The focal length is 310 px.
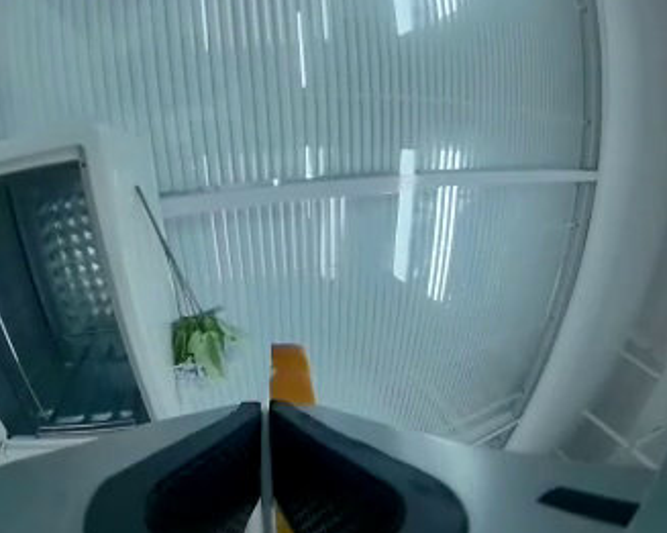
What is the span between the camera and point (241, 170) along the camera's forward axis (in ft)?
1.654

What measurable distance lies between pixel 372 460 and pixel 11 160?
31.6 centimetres

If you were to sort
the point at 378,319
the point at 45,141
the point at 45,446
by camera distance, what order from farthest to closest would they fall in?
1. the point at 378,319
2. the point at 45,446
3. the point at 45,141

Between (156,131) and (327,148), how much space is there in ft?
1.007

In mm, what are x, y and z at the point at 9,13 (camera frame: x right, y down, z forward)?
(-492, -420, 225)

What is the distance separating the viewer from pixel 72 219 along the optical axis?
0.381 m

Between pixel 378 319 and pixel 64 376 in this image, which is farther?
pixel 378 319

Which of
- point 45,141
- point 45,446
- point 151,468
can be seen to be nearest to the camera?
point 151,468

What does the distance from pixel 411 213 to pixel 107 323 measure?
0.665 metres

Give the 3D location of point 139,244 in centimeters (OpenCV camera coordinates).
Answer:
(-20.0, -2.3, 27.8)

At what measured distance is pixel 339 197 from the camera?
592mm

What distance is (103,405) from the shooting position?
328 mm

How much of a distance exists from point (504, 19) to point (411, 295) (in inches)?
28.51

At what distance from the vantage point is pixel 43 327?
0.370 metres

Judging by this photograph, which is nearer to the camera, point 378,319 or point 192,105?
point 192,105

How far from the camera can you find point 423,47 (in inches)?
21.97

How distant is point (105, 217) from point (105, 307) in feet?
1.149

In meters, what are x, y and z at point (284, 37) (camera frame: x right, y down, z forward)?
(-0.065, -0.391, 0.448)

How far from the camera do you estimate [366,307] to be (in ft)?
2.417

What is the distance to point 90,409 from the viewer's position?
1.031 ft

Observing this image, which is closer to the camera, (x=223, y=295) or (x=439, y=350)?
(x=223, y=295)

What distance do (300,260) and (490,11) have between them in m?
0.740

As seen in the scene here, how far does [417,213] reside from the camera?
697mm
